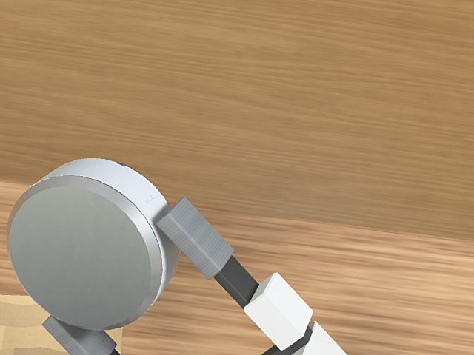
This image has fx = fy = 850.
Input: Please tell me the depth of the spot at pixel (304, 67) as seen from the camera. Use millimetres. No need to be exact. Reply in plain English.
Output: 1516 millimetres or so.
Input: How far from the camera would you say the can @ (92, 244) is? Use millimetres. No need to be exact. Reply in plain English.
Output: Somewhere near 413 millimetres.
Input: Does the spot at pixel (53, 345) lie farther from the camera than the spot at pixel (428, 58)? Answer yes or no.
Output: no
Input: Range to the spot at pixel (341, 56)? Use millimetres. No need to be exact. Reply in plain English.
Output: Approximately 1522 millimetres.
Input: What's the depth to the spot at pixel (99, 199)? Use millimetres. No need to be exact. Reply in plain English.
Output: Looks like 403 millimetres.
